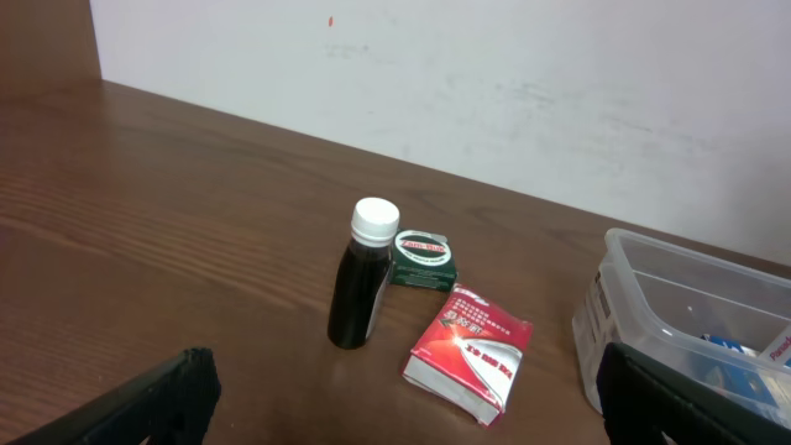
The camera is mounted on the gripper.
<question>Work out whether the container near [671, 296] or the red box is the more distant one.</question>
<answer>The container, I'd say.</answer>
<question>With the gripper opened to 100 mm, will the red box fit between the fingers? Write 1 for yes and 0 for no.</question>
<answer>1</answer>
<question>Looking at this photo, what's the depth of the bottle?</question>
<answer>Close to 266 mm.</answer>
<question>What's the actual width across the bottle?</question>
<answer>Something like 36 mm.</answer>
